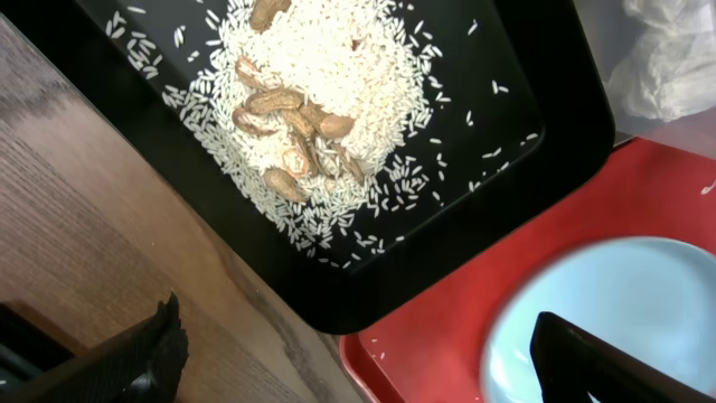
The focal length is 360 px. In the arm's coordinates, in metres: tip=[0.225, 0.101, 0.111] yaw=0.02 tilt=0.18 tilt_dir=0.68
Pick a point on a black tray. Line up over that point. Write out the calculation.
Black tray: pixel (528, 50)
Spot straight below the gripper: (327, 191)
Offset right in the image ≈ 0.107 m
Offset up in the image ≈ 0.077 m
Image right, in the arm's axes = (cos(yaw), sin(yaw)) = (cos(0.02), sin(0.02)) = (1.000, 0.020)
Image up, in the arm's axes = (-sin(yaw), cos(yaw)) = (-0.020, 1.000)
Move = offset right × image right + offset up × image up = 0.107 × (1.000, 0.020) + 0.077 × (-0.020, 1.000) = (0.105, 0.079) m
Target = tip + move = (0.225, 0.101) + (0.105, 0.079) = (0.330, 0.180) m
Length of the move = √(0.105² + 0.079²) = 0.131 m
Already lined up (within 0.02 m)? 0.131 ≥ 0.02, so no
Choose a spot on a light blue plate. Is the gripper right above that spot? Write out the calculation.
Light blue plate: pixel (630, 287)
Spot straight below the gripper: (327, 191)
Offset right in the image ≈ 0.225 m
Offset up in the image ≈ -0.084 m
Image right, in the arm's axes = (cos(yaw), sin(yaw)) = (cos(0.02), sin(0.02)) = (1.000, 0.020)
Image up, in the arm's axes = (-sin(yaw), cos(yaw)) = (-0.020, 1.000)
Move = offset right × image right + offset up × image up = 0.225 × (1.000, 0.020) + (-0.084) × (-0.020, 1.000) = (0.227, -0.080) m
Target = tip + move = (0.225, 0.101) + (0.227, -0.080) = (0.452, 0.021) m
Length of the move = √(0.227² + (-0.080)²) = 0.241 m
Lined up (within 0.02 m)? 0.241 ≥ 0.02, so no
